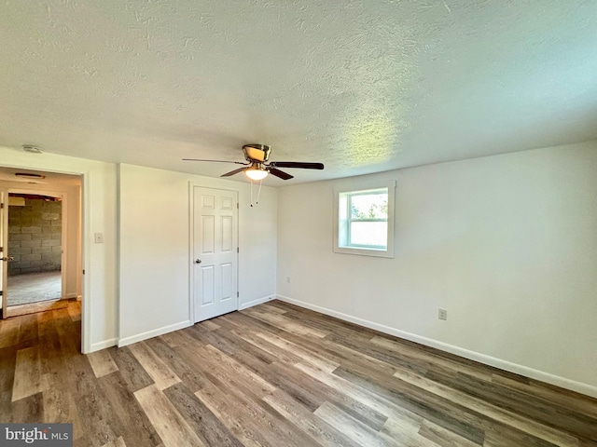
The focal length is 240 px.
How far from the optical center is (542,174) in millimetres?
2334

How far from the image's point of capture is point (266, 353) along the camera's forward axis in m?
2.80

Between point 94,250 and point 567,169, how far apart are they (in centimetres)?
498

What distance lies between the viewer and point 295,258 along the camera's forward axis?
450cm

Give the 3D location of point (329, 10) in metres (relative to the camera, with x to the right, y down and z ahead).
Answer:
(0.11, -0.74, 0.84)

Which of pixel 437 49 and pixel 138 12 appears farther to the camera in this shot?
pixel 437 49

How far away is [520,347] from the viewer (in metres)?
2.43

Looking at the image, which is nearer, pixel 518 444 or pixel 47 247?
pixel 518 444

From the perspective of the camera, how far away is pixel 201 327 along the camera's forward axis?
350cm

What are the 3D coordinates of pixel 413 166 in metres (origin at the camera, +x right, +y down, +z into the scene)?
(1.45, -0.72, 3.04)

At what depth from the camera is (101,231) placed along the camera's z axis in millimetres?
2895

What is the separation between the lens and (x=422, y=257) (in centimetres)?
304

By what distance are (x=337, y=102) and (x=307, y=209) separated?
2.88 metres

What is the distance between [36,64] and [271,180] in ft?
9.78

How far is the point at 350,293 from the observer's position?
373 cm

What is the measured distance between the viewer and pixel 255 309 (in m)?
4.21

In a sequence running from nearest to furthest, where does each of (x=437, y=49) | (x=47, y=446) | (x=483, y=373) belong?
(x=437, y=49), (x=47, y=446), (x=483, y=373)

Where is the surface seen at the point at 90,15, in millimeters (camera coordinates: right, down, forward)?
(-729, -729, 847)

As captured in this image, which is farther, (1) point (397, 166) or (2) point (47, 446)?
(1) point (397, 166)

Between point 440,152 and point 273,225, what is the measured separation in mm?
3087

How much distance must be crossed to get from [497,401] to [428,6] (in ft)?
9.38

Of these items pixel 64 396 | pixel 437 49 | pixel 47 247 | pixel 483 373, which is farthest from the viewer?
pixel 47 247

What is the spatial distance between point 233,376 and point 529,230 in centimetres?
325
